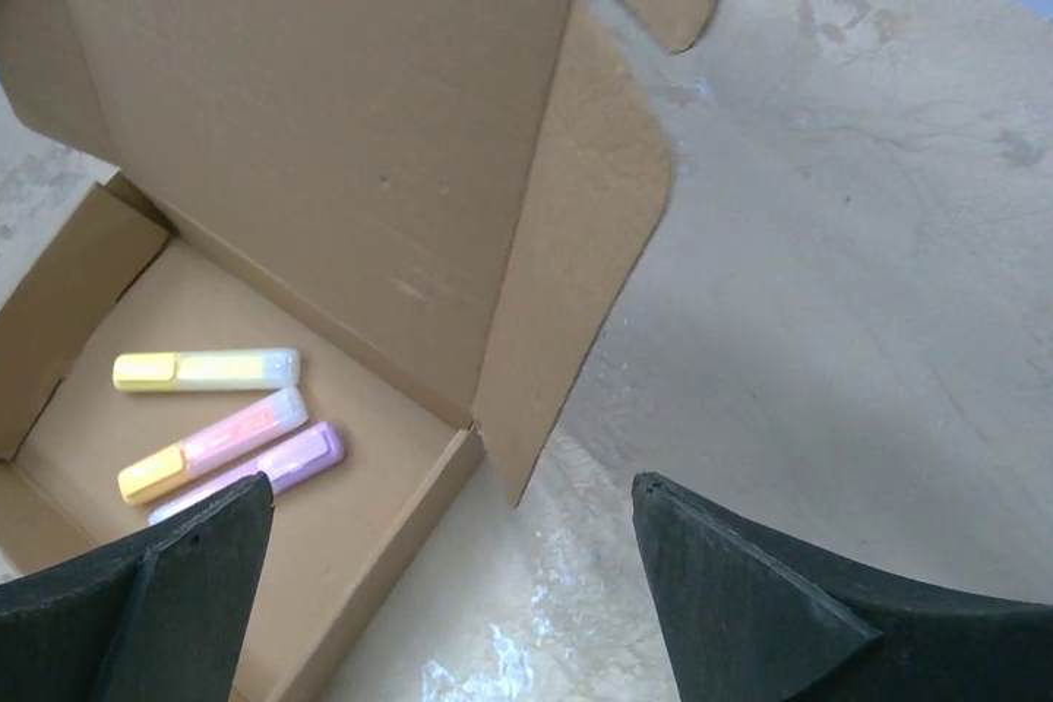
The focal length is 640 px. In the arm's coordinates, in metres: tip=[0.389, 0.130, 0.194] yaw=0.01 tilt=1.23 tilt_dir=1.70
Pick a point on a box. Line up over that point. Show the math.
Box: at (382, 204)
Going straight down, the gripper lands at: (573, 551)
Offset right in the picture ≈ -0.039 m
Offset up in the picture ≈ 0.107 m
Picture right, in the arm's axes = (cos(yaw), sin(yaw)) = (cos(0.01), sin(0.01)) = (1.000, 0.010)
Picture up, in the arm's axes = (-sin(yaw), cos(yaw)) = (-0.010, 1.000)
Move = offset right * picture right + offset up * picture up = -0.039 * (1.000, 0.010) + 0.107 * (-0.010, 1.000) = (-0.040, 0.107) m
New position = tip + move = (0.389, 0.130) + (-0.040, 0.107) = (0.349, 0.237) m
Distance to move = sqrt((-0.040)^2 + 0.107^2) = 0.114 m
Lined up before the move (within 0.02 m)? 0.114 >= 0.02, so no
